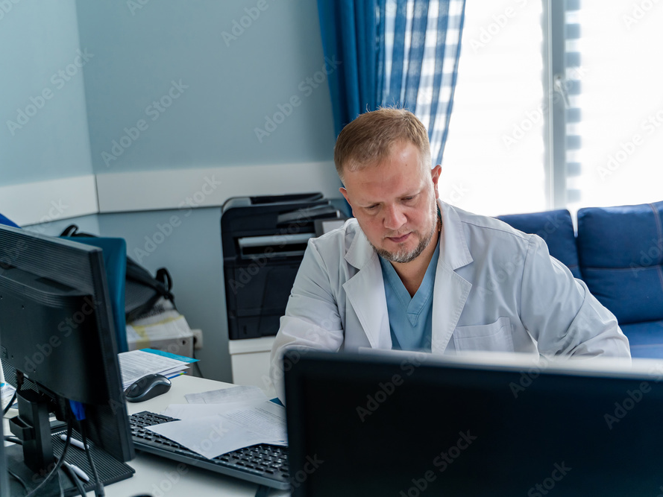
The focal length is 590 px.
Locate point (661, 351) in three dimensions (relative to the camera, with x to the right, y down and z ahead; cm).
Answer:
(132, 41, 235)

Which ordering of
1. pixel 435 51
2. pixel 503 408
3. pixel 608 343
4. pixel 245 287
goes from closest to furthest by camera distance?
pixel 503 408, pixel 608 343, pixel 245 287, pixel 435 51

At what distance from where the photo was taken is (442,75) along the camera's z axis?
291cm

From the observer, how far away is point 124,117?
295 centimetres

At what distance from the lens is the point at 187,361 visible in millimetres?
1610

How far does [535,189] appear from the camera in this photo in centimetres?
313

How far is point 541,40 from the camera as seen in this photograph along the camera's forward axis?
9.86 ft

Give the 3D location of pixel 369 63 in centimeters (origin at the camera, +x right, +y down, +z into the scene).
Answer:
(18, -89, 285)

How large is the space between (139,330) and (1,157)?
2.96ft

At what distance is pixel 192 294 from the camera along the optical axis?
3.11 m

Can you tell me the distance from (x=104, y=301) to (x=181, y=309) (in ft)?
7.64

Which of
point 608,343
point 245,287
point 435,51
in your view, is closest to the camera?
point 608,343

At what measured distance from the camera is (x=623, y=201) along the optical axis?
3107 millimetres

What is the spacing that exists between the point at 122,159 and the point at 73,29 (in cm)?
64

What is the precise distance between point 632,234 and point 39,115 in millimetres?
2666

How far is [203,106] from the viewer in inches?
117

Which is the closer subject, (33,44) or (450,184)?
(33,44)

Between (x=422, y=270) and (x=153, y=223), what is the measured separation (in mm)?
1898

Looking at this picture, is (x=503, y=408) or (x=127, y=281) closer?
(x=503, y=408)

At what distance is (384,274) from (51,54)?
6.71 feet

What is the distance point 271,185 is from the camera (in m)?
3.04

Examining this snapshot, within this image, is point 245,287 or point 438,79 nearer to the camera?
point 245,287

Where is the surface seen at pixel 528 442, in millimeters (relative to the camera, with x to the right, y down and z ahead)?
(153, 152, 459)
